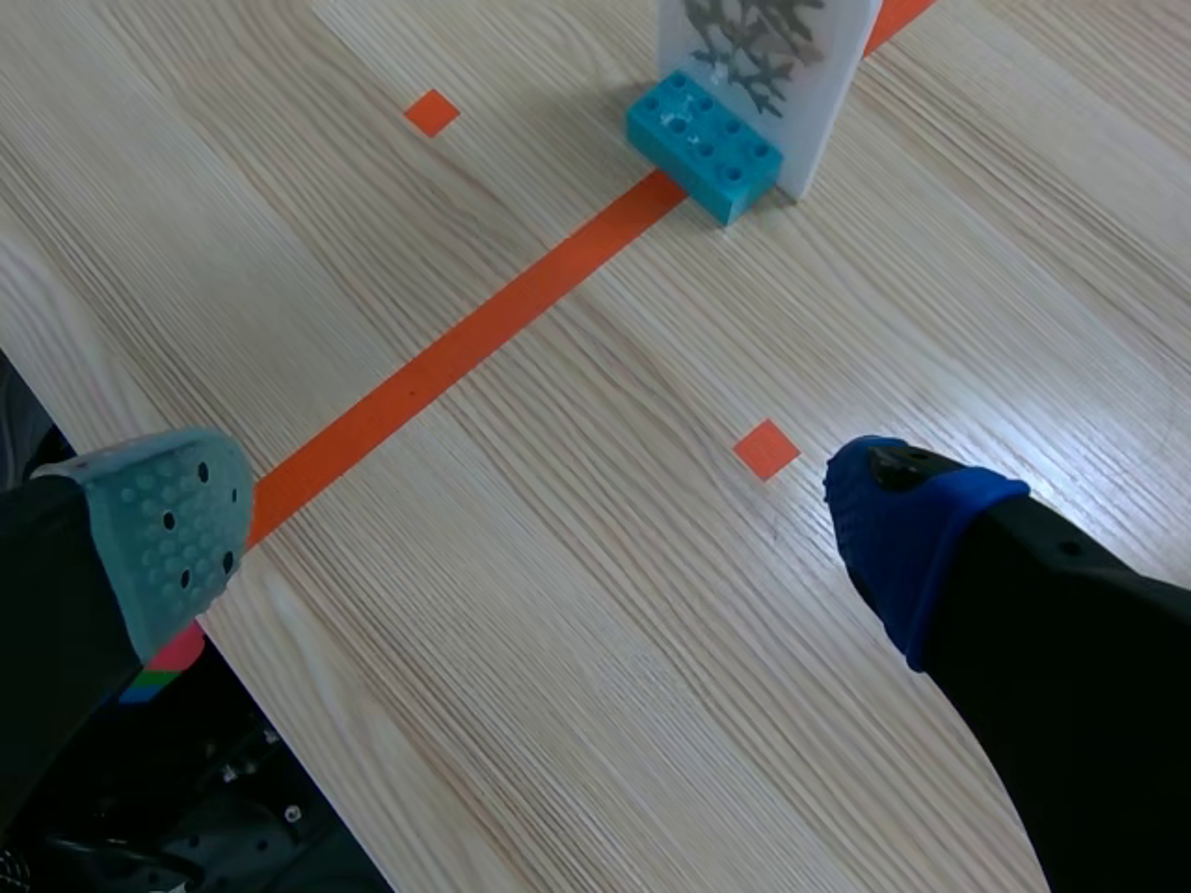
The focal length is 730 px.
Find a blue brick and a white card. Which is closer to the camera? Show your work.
Blue brick: at (680, 129), depth ≈ 31.2 cm
White card: at (778, 60), depth ≈ 26.7 cm
Compare the depths: 26.7 < 31.2
Answer: white card
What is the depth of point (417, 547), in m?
0.285
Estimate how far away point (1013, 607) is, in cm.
7.8
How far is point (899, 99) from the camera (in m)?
0.342
